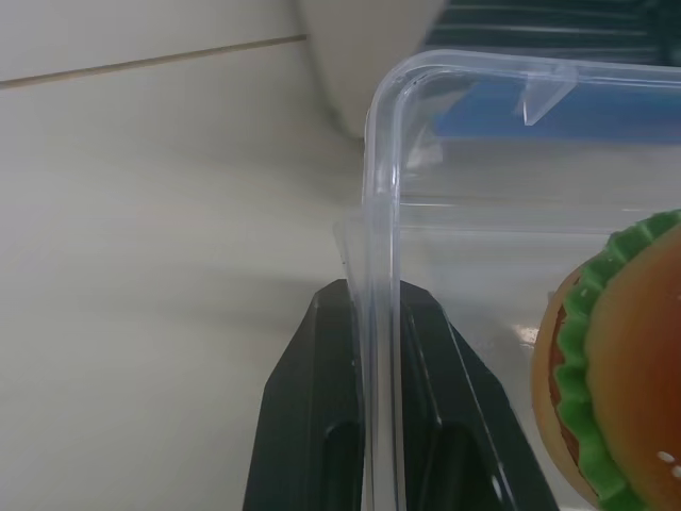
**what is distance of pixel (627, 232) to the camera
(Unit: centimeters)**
Close to 10.2 cm.

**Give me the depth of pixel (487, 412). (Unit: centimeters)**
Roughly 6.1 cm from the viewpoint.

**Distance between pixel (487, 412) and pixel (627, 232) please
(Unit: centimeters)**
7.0 cm or so.

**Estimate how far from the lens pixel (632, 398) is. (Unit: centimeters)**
Pixel (632, 398) sits about 7.9 cm away.

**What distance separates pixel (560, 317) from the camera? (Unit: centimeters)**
10.6 cm from the camera.

